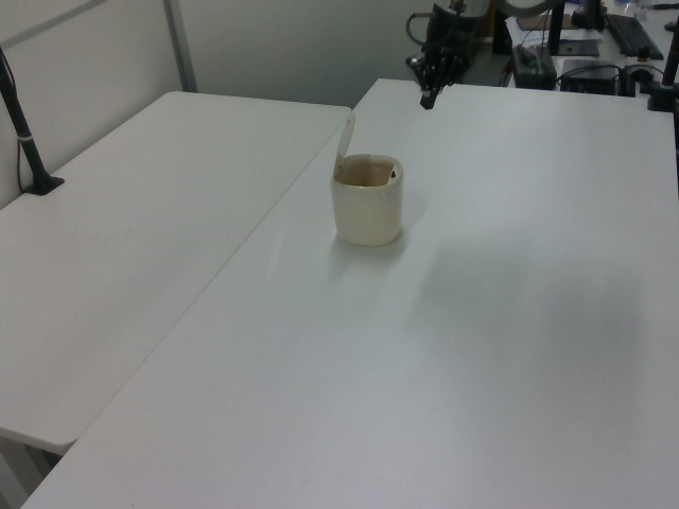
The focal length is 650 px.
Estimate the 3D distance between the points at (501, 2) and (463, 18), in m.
0.14
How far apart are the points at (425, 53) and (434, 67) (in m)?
0.03
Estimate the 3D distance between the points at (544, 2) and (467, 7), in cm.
14.8
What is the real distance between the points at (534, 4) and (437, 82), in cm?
25.8
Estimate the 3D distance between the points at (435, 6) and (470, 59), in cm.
11.8
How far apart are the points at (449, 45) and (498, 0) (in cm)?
14.8
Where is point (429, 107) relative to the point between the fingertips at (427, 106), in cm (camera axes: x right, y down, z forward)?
0.2, 0.4, -1.1
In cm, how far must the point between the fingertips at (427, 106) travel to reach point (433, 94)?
3.2
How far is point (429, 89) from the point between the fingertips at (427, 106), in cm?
4.2
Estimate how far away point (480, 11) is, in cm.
96.3
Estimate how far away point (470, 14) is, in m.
0.96
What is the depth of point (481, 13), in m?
0.97
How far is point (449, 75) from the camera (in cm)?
106.9
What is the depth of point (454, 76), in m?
1.08
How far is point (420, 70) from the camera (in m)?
1.03
